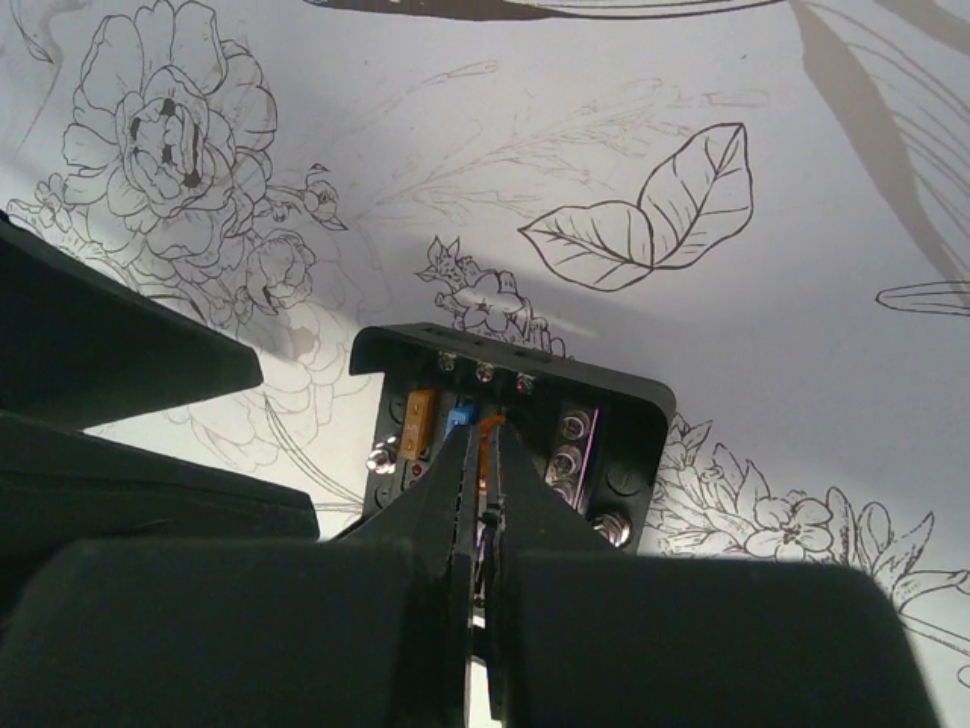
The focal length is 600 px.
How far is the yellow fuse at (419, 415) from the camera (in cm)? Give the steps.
Real size ≈ 1.9 cm
Endpoints: (414, 458), (422, 390)
Size in pixels = √((422 − 414)² + (458 − 390)²) = 68 px
Distance from the camera = focal length × real size / size in pixels = 600 × 1.9 / 68 = 16.8 cm
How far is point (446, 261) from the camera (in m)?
0.19
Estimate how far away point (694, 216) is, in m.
0.16
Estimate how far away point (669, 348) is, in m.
0.17
